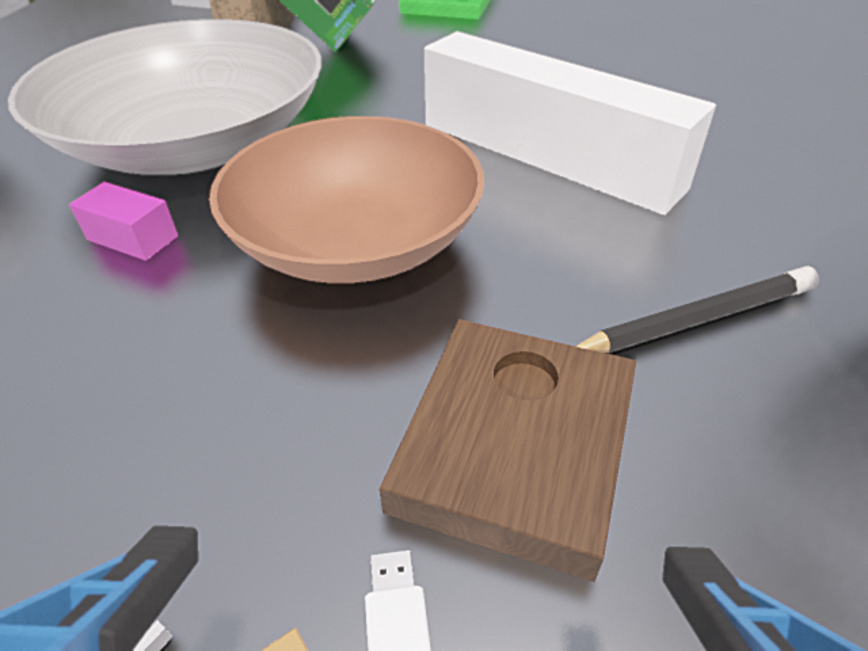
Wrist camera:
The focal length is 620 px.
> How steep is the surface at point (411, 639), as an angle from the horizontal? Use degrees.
0
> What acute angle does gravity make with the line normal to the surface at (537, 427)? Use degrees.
0
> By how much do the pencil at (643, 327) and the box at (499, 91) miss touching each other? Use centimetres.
6.5
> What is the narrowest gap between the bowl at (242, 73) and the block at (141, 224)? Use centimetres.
1.1
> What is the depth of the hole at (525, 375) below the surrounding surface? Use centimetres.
0.7
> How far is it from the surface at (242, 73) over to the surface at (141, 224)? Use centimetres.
17.7
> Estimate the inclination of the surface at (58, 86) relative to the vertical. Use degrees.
35
